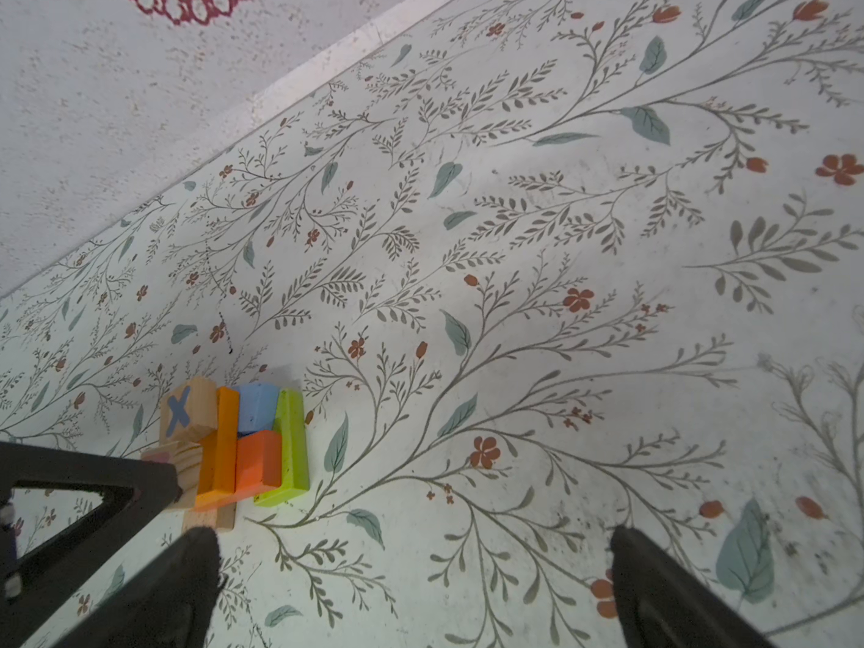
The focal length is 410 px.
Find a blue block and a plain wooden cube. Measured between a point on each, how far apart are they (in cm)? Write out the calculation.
Blue block: at (259, 396), depth ≈ 24.9 cm
Plain wooden cube: at (190, 403), depth ≈ 22.8 cm
Difference in the image plane ≈ 3.1 cm
Depth difference = 24.9 − 22.8 = 2.1 cm
Distance = √(difference in the image plane² + depth difference²) = √(3.1² + 2.1²) = 3.7 cm
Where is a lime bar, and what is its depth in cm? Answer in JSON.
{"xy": [287, 421], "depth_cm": 25.1}
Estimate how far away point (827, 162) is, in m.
0.195
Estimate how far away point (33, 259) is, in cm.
58.6
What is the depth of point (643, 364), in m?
0.194
